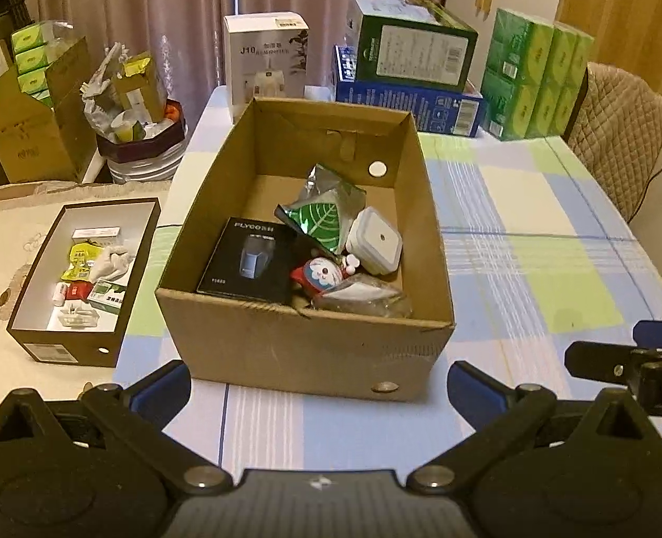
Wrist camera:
<question>What distance is pixel 137,163 from the camera at? Report lengths in inches. Round it. Spell it out.</question>
<answer>Forty-two inches.</answer>
<question>What distance is pixel 434,281 from the camera at? Report lengths in inches. Round it. Spell it out.</question>
<answer>Twelve inches.</answer>
<question>What distance is the black shaver box at 247,260 from the camera at? Report lengths in inches. Round it. Spell it out.</question>
<answer>Fifteen inches.</answer>
<question>What distance is the small white lidded container at 375,241 from the camera at? Report lengths in inches. Round it. Spell it out.</question>
<answer>Seventeen inches.</answer>
<question>What distance is the green leaf-print foil bag at 323,212 from the camera at? Report lengths in inches. Round it. Spell it out.</question>
<answer>Seventeen inches.</answer>
<question>What distance is the open cardboard box at 299,351 from the camera at? Report lengths in inches. Round it. Spell it out.</question>
<answer>Eleven inches.</answer>
